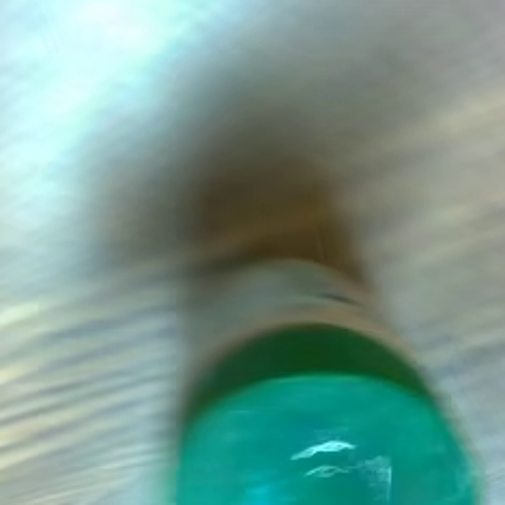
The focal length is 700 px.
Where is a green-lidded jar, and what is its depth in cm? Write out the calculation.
Location: (327, 503)
Edge pixels: (181, 448), (463, 448)
Span in pixels = 463 − 181 = 282 px
True span ≈ 5.6 cm
Depth = focal length × true span / span in pixels = 700 × 5.6 / 282 = 13.9 cm
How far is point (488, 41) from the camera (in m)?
0.19
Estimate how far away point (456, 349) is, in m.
0.22
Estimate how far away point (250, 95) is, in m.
0.20
